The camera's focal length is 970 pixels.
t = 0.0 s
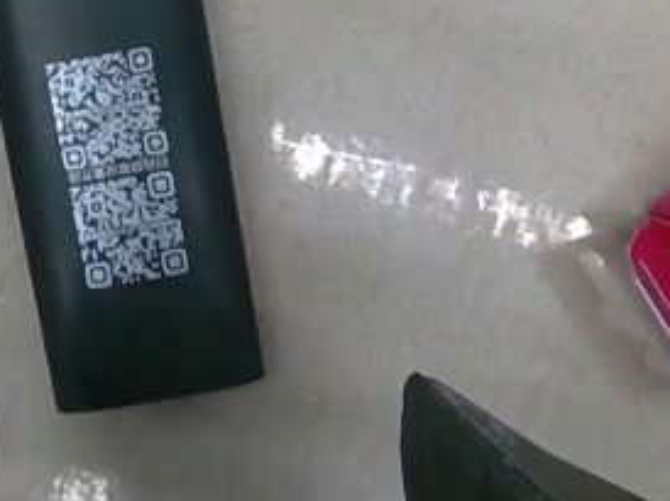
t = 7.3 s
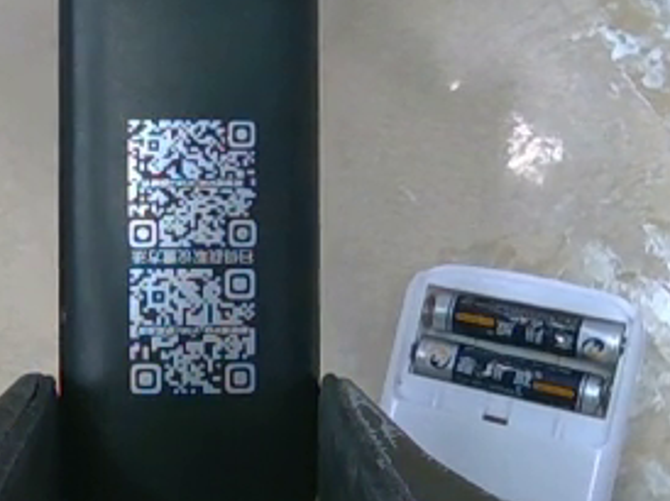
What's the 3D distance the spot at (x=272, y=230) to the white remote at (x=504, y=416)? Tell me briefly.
approx 10.6 cm
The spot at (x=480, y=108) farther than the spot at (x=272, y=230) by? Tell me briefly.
Estimated 11.6 cm.
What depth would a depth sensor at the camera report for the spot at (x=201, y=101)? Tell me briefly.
13.7 cm.
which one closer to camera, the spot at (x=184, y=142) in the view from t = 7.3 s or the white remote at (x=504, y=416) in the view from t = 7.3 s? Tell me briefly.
The nearer one is the spot at (x=184, y=142) in the view from t = 7.3 s.
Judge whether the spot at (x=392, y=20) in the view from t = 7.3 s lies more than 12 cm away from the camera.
yep
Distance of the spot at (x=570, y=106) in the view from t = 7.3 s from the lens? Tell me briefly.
Its depth is about 24.8 cm.
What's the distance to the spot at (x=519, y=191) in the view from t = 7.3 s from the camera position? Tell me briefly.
It's 24.8 cm away.
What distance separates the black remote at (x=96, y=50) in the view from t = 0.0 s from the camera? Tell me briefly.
Close to 16.4 cm.
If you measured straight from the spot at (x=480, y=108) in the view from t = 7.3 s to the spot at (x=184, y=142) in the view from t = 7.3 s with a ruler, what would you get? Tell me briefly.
I get 13.3 cm.
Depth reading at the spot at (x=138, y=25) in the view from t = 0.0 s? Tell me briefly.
The camera is 16.5 cm from the spot at (x=138, y=25) in the view from t = 0.0 s.
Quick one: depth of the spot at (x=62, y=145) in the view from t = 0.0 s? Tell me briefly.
Maybe 16.4 cm.
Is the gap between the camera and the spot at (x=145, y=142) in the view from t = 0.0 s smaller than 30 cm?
yep
